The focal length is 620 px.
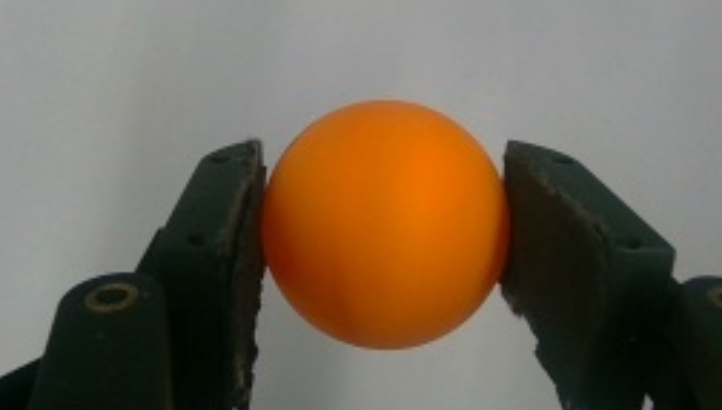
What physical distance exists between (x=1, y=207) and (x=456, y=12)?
0.207 metres

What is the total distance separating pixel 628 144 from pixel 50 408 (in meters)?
0.225

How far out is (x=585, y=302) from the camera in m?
0.070

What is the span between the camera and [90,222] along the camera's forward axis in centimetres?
25.0

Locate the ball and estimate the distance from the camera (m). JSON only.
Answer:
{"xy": [385, 225], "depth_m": 0.078}

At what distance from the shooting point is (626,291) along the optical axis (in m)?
0.066

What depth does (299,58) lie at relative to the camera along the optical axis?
253 mm

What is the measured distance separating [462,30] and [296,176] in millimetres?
183

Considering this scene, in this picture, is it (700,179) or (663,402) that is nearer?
(663,402)

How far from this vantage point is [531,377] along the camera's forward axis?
0.224 m

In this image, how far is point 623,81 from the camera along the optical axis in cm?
23.8

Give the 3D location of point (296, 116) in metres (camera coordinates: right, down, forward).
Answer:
(-0.026, -0.036, 0.249)

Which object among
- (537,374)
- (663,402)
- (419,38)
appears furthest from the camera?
(419,38)

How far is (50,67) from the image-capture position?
0.867 feet

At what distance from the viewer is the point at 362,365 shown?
9.06 inches

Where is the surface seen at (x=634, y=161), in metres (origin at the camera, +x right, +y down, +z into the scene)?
(0.100, -0.016, 0.232)

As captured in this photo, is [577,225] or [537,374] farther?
[537,374]

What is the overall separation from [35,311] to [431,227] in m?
0.220
